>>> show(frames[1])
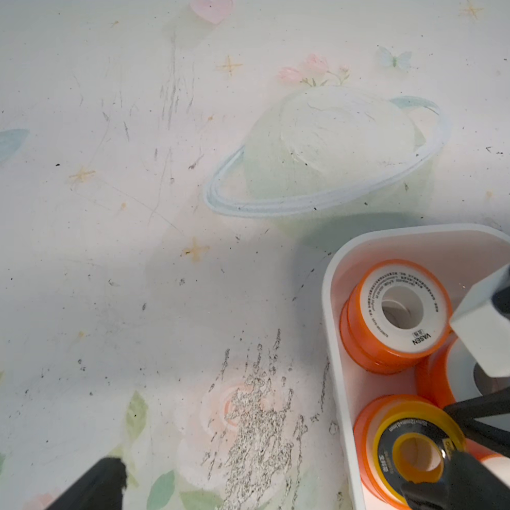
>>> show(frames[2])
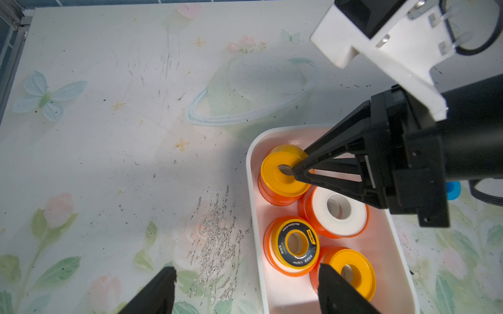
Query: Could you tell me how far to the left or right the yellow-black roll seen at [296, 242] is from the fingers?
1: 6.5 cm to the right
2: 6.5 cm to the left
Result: 1
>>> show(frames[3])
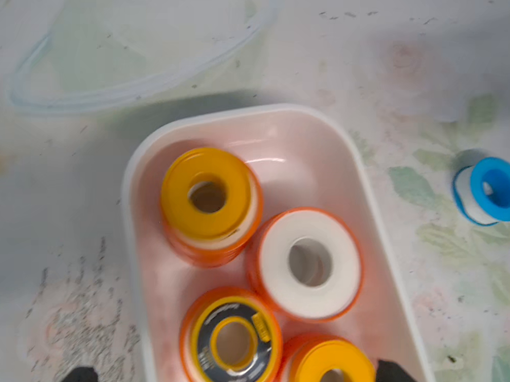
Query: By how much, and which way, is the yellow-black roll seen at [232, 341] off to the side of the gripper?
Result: 0.1 cm to the left
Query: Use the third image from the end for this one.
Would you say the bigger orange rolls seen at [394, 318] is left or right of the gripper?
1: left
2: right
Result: 2
